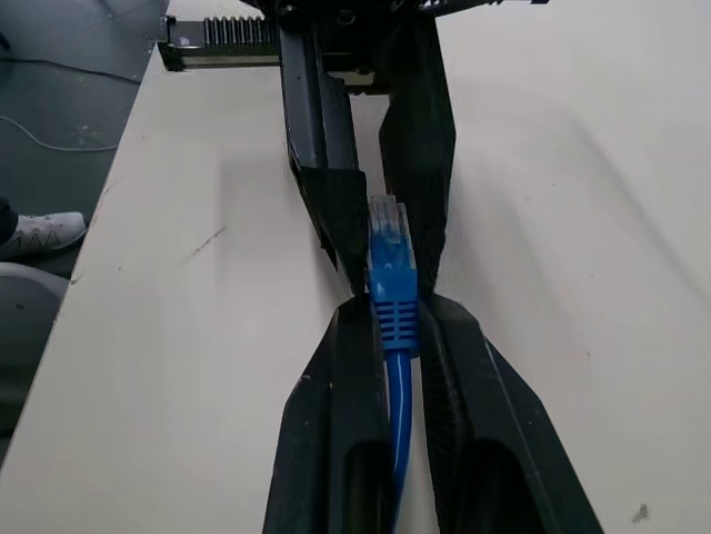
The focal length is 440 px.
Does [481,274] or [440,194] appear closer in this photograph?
[440,194]

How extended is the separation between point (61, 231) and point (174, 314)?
1012 millimetres

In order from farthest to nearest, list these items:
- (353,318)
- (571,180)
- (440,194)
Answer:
(571,180), (440,194), (353,318)

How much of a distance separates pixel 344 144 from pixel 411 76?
28mm

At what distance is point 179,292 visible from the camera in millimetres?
146

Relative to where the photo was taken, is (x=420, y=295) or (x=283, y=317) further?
(x=283, y=317)

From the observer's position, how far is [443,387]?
7.0 cm

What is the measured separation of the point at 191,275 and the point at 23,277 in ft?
0.64

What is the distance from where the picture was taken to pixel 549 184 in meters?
0.19

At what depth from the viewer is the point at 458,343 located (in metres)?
0.07

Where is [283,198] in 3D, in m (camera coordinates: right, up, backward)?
(-0.026, 0.027, -0.172)

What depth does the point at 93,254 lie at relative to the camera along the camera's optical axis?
0.492 feet

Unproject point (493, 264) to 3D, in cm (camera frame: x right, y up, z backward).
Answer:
(5.4, 0.1, -16.4)

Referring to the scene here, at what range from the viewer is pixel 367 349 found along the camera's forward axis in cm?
7.5

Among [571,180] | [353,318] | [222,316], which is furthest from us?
[571,180]

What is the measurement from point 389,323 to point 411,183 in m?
0.04

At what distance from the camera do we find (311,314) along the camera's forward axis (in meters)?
0.15

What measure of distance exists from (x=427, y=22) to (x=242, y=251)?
0.09m

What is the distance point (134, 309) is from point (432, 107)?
110 millimetres

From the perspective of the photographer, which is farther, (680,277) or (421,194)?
(680,277)

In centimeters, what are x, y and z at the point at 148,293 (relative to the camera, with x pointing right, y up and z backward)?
(-6.7, -0.9, -14.5)

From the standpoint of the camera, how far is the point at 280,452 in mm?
62

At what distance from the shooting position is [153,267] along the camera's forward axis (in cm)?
15.0
